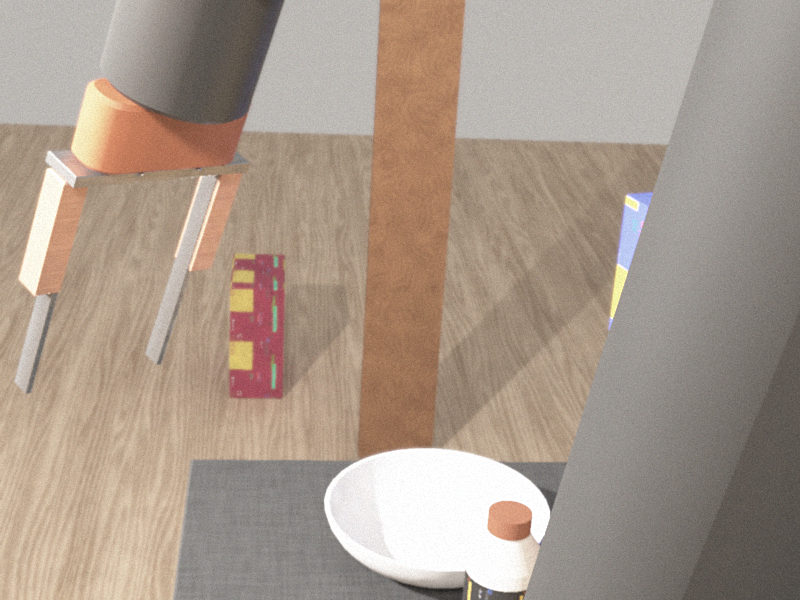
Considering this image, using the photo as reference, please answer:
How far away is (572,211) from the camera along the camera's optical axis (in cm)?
465.2

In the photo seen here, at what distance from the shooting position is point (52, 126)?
5.26 metres

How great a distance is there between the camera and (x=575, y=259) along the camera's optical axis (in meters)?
4.21

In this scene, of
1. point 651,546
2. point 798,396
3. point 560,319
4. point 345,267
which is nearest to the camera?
point 798,396

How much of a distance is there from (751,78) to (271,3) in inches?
13.07

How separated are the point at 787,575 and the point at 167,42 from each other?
1.164ft

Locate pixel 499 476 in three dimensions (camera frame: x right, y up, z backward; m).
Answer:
(0.080, -0.143, -1.054)

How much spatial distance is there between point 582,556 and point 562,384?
3.06 meters

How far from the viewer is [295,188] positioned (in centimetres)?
471.6

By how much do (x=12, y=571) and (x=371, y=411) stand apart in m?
0.84

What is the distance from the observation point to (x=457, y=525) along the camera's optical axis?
103.9cm

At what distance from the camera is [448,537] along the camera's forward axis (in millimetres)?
1023

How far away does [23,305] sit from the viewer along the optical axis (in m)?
3.64

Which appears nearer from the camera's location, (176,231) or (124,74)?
(124,74)

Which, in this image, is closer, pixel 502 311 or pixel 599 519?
pixel 599 519

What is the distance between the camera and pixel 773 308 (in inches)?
11.04

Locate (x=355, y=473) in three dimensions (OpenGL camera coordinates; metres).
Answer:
(-0.035, -0.138, -1.041)
